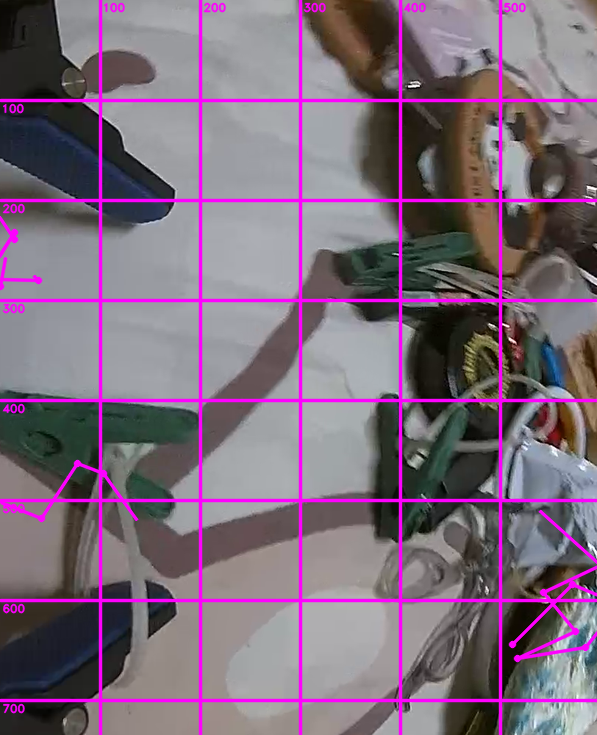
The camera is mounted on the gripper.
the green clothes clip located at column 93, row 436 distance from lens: 4.1 inches.
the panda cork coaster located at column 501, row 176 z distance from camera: 6.7 inches.
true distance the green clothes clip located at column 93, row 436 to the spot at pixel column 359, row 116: 6.4 inches.
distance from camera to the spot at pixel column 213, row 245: 5.3 inches.
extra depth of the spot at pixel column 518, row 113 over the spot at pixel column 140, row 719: 2.9 inches.
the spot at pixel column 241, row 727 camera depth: 4.4 inches.
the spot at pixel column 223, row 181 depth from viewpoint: 5.4 inches.
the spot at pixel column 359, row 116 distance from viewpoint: 6.8 inches.
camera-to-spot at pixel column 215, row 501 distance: 4.9 inches.
